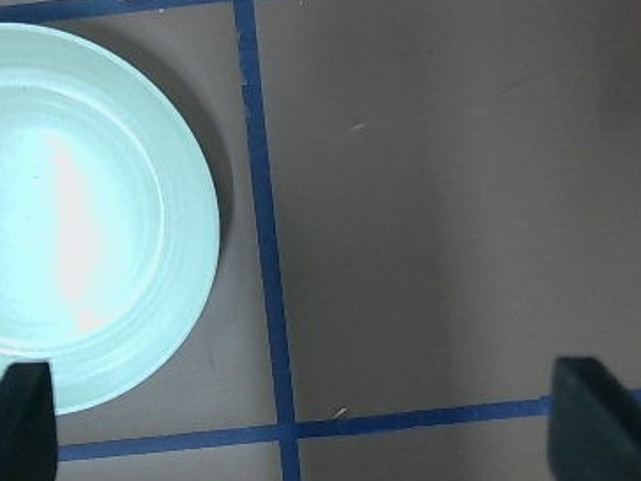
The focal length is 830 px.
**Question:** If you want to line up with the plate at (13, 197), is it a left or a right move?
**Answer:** left

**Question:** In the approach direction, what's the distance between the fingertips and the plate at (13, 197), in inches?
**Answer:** 10.2

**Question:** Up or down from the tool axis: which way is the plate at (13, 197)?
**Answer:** down

